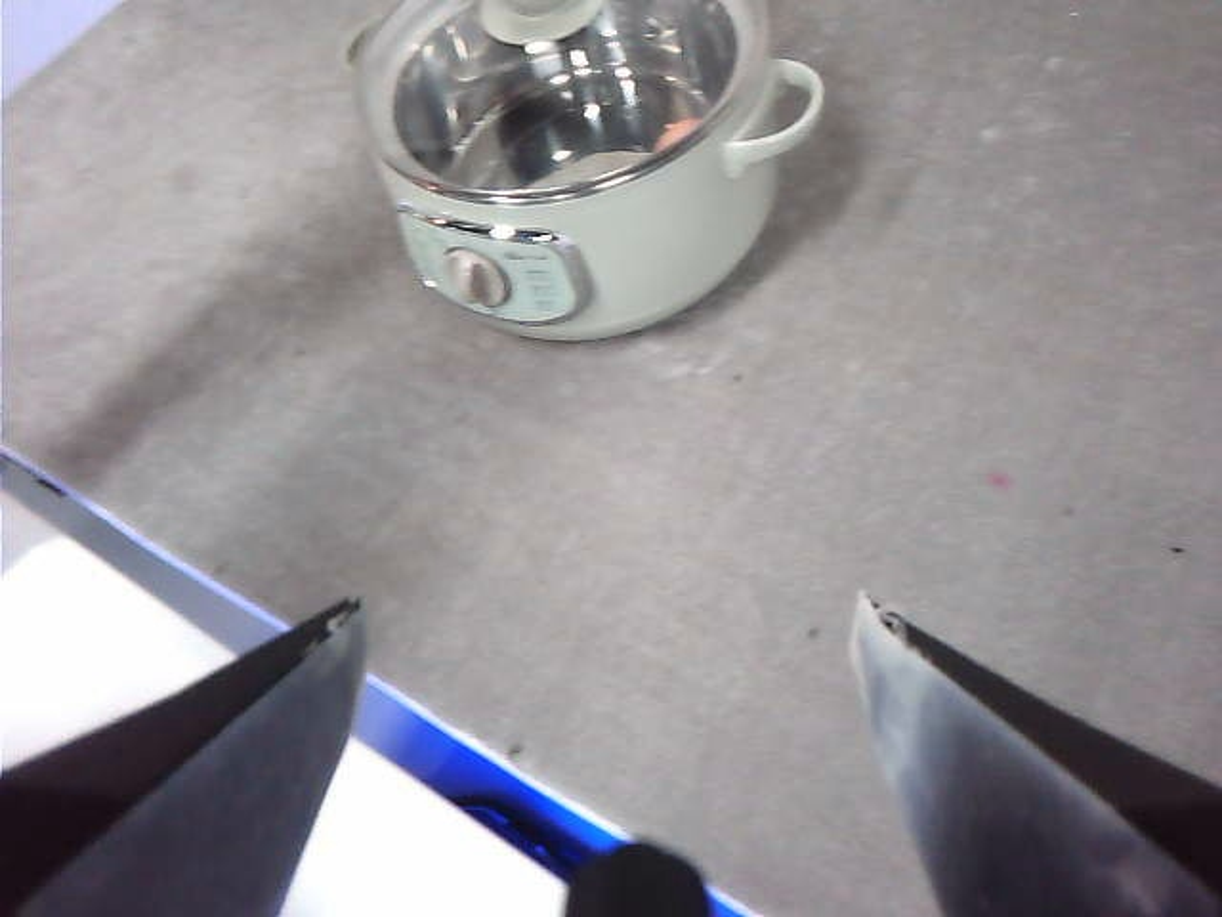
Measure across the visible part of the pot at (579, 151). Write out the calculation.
True size ≈ 22.7 cm
Edges: (379, 170), (776, 170)
Apparent size = 776 - 379 = 397 px
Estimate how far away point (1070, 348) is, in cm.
49.3
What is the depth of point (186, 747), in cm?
8.4
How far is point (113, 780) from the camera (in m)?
0.077
